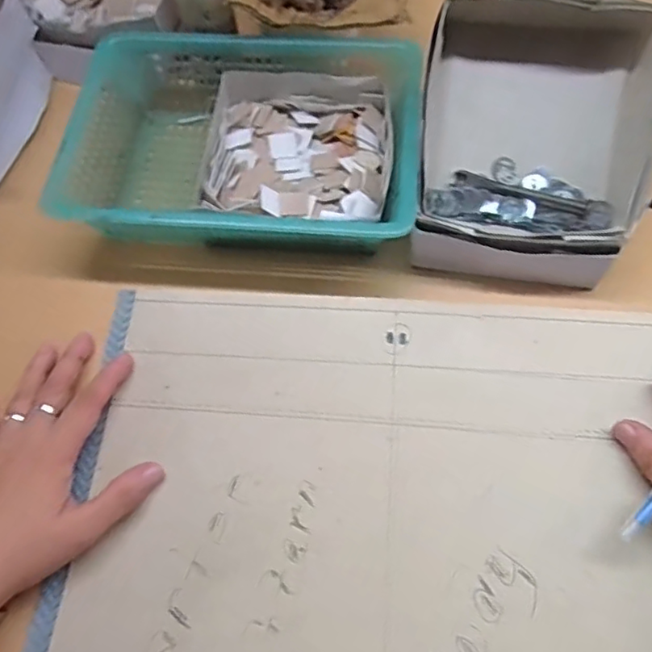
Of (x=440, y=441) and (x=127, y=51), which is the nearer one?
(x=440, y=441)

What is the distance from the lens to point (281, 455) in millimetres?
364

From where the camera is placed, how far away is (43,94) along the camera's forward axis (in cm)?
49.3

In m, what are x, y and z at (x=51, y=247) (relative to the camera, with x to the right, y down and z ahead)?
(-0.223, -0.064, 0.473)

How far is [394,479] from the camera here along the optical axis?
0.35 metres

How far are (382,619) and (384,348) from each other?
0.531 ft

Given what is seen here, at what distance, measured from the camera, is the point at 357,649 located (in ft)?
1.03

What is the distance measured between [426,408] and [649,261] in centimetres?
19.5

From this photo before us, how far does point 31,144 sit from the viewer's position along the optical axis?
19.00 inches

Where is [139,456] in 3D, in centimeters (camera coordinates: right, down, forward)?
(-11.8, 8.2, 36.6)

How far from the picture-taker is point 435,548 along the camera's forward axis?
0.34 metres

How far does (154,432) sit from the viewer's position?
0.37 m

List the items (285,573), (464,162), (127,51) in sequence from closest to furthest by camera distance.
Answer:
(285,573), (464,162), (127,51)

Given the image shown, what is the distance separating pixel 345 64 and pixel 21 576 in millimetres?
402

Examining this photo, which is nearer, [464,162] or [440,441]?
[440,441]

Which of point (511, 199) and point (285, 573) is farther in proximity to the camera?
point (511, 199)

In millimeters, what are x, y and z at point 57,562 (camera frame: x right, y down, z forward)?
(-152, 133, 328)

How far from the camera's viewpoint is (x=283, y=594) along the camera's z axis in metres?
0.33

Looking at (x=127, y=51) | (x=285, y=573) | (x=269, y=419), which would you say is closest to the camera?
(x=285, y=573)

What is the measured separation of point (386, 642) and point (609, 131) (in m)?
0.35

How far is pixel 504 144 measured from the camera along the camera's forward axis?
1.343 ft

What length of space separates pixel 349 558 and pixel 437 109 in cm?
29.9

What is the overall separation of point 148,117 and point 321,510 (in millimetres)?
347
